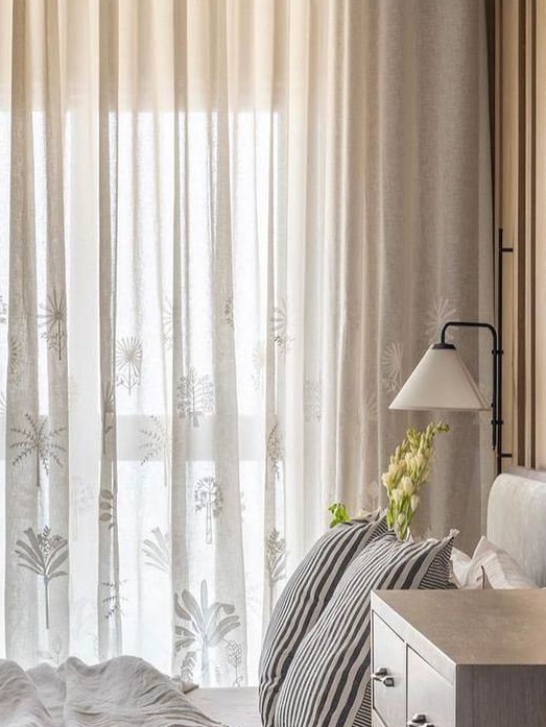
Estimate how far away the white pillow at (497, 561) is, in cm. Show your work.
Edges: (455, 583), (532, 581)
Actual size ≈ 15.9 cm
Size in the image = √((532 − 455)² + (583 − 581)²) = 77 px
Focal length ≈ 1290 px
Depth = focal length × actual size ÷ size in the image = 1290 × 15.9 ÷ 77 = 266.4 cm
